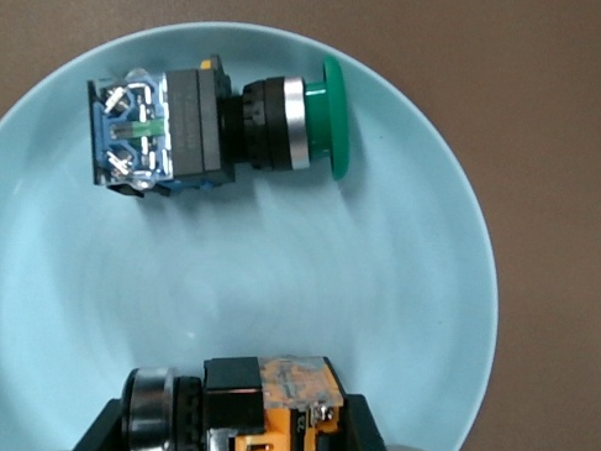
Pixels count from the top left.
distance between the green switch near (x=216, y=132) and the orange switch near (x=241, y=429)	8.6 cm
depth of the green switch near (x=216, y=132)	14.0 cm
the orange switch near (x=241, y=429) distance from viewpoint	13.5 cm
